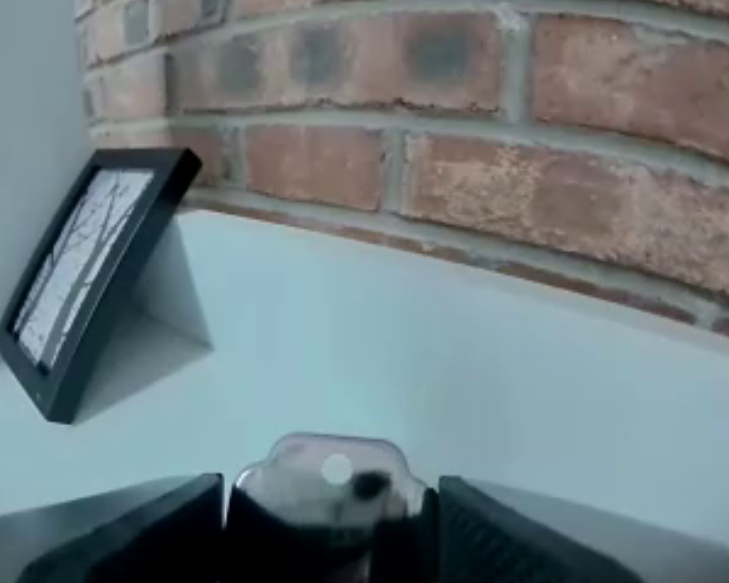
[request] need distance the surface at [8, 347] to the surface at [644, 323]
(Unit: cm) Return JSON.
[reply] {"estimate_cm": 31.9}
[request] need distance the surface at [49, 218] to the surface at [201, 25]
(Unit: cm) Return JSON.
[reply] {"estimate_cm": 17.4}
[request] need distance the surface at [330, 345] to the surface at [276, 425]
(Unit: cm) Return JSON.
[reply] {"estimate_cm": 4.6}
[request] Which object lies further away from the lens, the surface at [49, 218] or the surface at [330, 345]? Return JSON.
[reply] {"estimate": "surface at [49, 218]"}
